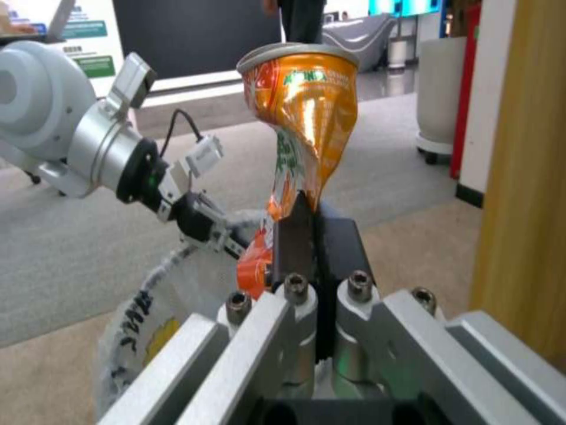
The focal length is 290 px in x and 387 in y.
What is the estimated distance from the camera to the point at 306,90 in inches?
4.79

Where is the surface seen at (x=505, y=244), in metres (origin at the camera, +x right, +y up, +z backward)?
(0.361, -0.042, -0.459)

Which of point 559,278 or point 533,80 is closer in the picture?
point 533,80

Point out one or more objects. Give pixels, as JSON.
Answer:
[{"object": "can", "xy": [298, 127]}]

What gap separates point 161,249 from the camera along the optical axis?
44.24 inches

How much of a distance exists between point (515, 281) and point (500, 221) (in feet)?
0.393

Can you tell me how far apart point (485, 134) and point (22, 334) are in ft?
5.379

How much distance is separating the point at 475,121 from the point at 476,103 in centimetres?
5.3

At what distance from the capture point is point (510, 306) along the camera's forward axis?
51.3 centimetres

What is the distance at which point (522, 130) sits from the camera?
1.321 ft

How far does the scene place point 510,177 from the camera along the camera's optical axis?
422 mm

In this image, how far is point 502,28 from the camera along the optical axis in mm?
990

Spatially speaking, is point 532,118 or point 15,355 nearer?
point 532,118

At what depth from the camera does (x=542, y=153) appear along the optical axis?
433 millimetres

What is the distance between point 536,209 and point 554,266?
14.5cm

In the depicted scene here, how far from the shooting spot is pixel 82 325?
822 millimetres

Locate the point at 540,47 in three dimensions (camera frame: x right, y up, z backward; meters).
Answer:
(0.341, 0.161, -0.375)

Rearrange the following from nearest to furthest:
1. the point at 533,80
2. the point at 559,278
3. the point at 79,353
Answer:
1. the point at 533,80
2. the point at 559,278
3. the point at 79,353
